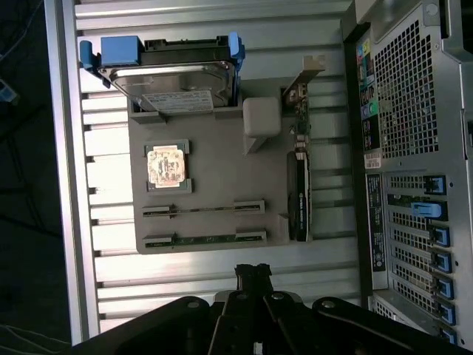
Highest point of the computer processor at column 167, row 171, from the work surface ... 2.0 centimeters.
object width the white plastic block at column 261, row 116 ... 2.8 centimeters.
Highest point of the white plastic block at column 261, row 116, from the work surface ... 14.1 centimeters.
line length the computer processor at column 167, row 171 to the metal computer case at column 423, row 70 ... 27.0 centimeters.
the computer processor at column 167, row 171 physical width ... 4.9 centimeters.
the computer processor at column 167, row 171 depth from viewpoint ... 34.4 centimeters.
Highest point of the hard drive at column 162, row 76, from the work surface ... 16.1 centimeters.
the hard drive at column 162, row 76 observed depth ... 22.3 centimeters.
